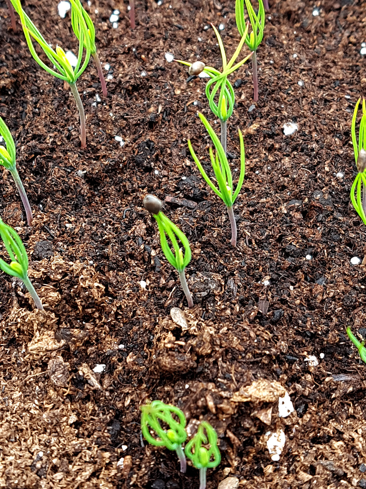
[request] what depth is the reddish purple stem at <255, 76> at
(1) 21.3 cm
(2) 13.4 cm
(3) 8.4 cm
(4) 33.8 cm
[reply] 4
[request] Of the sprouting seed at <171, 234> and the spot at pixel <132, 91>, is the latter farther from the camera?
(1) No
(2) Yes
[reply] 2
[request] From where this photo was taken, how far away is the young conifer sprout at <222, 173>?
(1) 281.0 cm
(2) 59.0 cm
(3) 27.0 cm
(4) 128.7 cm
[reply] 3
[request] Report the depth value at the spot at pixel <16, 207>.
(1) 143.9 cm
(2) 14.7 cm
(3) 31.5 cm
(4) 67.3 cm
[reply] 3
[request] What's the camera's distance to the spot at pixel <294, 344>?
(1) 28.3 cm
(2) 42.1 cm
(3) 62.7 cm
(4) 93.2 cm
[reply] 1
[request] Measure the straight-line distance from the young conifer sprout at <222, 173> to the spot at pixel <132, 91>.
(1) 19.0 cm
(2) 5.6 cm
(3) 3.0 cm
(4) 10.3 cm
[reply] 4
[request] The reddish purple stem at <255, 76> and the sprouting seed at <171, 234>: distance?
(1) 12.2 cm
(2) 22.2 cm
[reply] 1
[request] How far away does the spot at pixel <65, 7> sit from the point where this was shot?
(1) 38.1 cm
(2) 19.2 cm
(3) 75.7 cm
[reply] 1
